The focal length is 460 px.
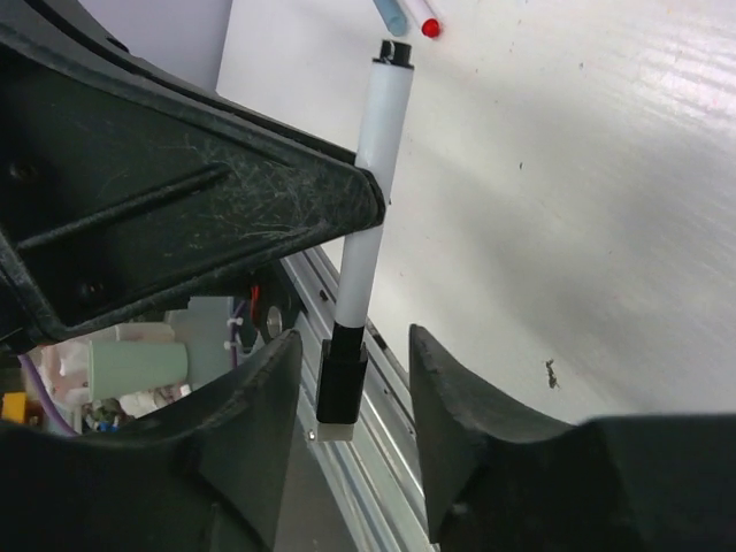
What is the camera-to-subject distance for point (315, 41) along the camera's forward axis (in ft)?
1.23

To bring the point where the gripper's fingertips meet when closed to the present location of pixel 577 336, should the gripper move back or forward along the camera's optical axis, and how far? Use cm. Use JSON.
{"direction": "forward", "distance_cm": 3.1}

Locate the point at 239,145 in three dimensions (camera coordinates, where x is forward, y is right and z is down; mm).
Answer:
(103, -30, -30)

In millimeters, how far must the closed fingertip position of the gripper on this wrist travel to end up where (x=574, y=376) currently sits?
95

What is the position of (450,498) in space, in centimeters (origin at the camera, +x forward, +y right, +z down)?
(6.6, 1.2, 3.2)

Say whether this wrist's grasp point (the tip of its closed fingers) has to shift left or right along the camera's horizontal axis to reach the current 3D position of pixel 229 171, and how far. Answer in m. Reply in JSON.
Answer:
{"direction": "left", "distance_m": 0.027}

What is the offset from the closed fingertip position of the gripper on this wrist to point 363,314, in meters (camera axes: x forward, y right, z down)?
(-0.023, 0.004, -0.009)

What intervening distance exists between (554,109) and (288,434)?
0.17m

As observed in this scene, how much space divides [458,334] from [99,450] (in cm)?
20.7

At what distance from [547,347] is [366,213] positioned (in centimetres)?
12.2

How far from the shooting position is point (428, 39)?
25.6 cm

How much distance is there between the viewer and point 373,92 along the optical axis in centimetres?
10.3

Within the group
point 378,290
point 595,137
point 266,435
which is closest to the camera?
point 266,435

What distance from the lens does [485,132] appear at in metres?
0.22

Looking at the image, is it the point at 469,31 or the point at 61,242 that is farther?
the point at 469,31

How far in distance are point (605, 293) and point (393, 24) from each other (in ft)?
0.66

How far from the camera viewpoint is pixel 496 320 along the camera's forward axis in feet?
0.71

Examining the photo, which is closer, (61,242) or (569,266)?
(61,242)

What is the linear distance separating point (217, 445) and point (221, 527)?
14 millimetres

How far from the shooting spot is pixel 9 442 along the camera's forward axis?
1.30 inches

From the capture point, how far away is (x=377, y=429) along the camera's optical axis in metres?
0.29

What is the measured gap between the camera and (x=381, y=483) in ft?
0.95

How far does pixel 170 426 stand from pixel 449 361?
0.208 ft

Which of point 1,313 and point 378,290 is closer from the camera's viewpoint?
point 1,313

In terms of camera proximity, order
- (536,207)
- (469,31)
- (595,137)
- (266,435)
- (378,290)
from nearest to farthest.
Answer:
(266,435) < (595,137) < (536,207) < (469,31) < (378,290)

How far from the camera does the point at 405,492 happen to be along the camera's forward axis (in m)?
0.27

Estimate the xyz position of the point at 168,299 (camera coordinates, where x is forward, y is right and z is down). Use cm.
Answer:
(11.0, -4.9, 0.5)
